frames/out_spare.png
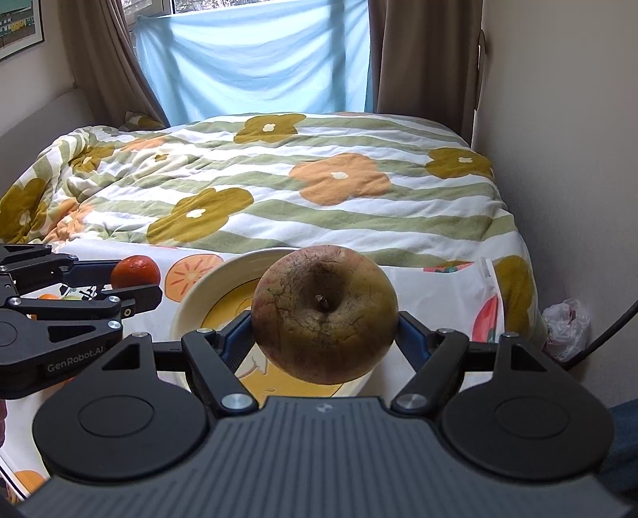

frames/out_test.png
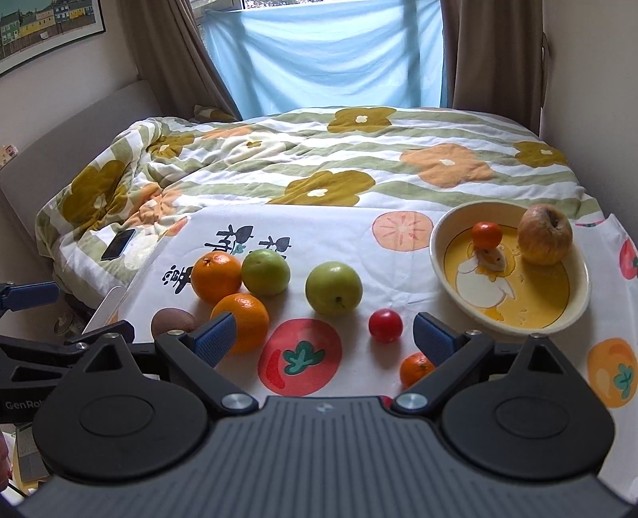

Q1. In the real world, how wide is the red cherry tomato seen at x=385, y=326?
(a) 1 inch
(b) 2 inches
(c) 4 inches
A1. (a)

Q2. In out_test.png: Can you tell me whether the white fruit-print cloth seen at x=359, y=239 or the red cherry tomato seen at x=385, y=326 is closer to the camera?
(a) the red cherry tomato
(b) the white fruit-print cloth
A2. (a)

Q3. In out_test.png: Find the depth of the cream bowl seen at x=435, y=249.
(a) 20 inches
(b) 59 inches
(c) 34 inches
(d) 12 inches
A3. (d)

